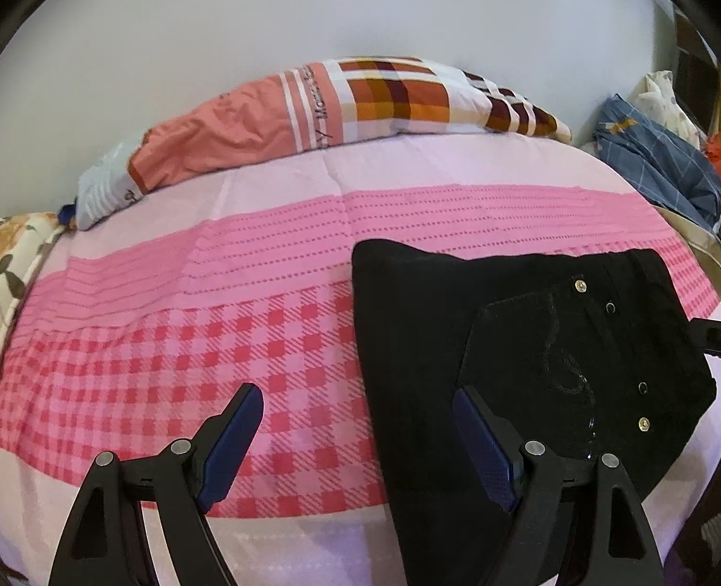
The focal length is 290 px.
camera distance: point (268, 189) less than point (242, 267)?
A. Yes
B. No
B

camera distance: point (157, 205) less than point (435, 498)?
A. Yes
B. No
B

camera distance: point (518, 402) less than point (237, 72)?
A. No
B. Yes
B

